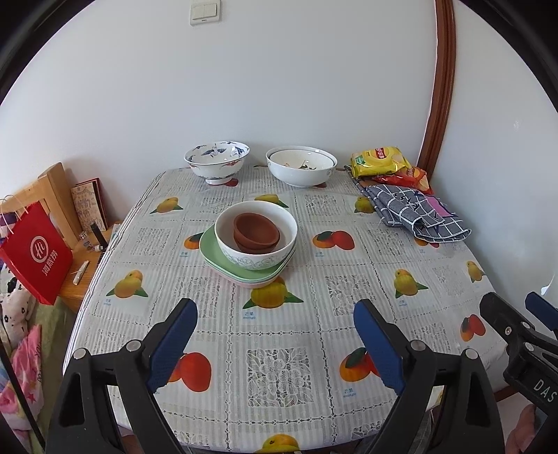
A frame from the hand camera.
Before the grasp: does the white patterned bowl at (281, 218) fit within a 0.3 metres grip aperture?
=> Yes
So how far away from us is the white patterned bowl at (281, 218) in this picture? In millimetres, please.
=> 348 millimetres
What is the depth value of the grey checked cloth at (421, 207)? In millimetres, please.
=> 473 millimetres
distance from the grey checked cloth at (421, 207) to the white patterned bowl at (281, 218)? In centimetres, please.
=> 40.3 centimetres
